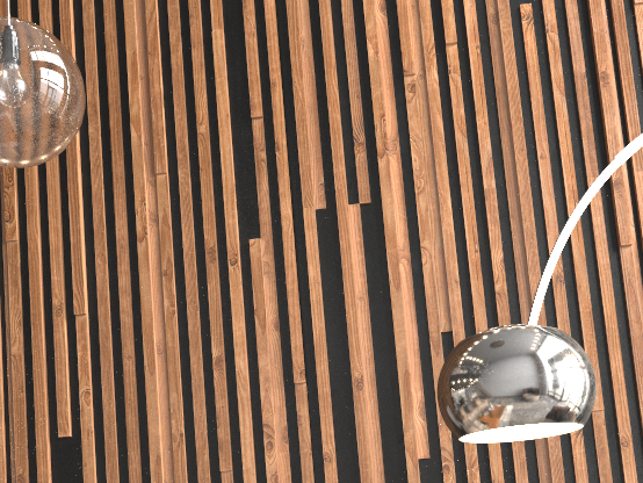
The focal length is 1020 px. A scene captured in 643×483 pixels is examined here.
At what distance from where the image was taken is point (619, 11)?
13.1ft

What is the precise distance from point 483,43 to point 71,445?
7.13 feet

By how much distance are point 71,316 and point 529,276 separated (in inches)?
67.7

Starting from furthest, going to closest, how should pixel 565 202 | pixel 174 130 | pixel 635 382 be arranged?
pixel 174 130
pixel 565 202
pixel 635 382

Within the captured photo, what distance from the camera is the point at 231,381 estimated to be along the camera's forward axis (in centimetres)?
374

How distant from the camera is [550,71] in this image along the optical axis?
3976 millimetres

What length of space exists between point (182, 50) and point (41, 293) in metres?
1.10

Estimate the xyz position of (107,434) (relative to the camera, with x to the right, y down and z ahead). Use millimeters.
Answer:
(-792, 708, 3714)

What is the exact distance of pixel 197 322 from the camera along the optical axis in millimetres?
3814

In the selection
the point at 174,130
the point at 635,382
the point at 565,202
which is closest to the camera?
the point at 635,382

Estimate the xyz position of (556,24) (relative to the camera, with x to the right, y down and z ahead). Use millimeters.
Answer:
(891, -802, 4024)

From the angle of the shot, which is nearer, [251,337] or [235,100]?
[251,337]

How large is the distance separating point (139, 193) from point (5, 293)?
64 centimetres

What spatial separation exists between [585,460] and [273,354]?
1.19 m

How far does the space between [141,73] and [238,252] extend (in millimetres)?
835

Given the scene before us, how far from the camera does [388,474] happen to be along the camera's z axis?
11.7 ft

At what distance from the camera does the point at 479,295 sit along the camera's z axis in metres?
3.72

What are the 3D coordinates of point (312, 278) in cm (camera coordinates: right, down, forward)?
(-3, 14, 380)

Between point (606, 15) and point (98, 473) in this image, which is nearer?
point (98, 473)

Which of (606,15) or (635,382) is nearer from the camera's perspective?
(635,382)

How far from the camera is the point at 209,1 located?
13.9 feet

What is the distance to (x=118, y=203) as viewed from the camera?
399 cm

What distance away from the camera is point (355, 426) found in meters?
3.64
